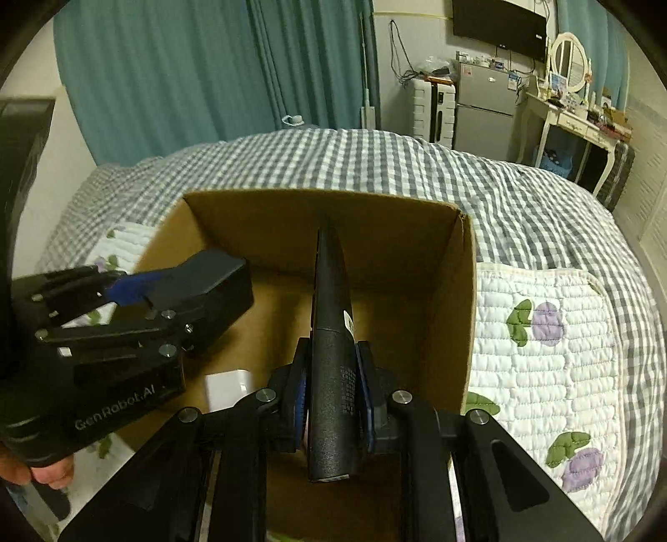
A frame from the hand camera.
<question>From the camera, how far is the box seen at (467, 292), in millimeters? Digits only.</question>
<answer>115</answer>
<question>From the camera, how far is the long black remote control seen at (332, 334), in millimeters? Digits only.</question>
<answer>105</answer>
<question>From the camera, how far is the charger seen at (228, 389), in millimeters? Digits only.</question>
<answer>180</answer>
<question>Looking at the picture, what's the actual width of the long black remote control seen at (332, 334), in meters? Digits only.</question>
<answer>0.018</answer>
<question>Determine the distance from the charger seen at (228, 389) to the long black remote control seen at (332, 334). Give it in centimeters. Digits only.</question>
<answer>12.9</answer>
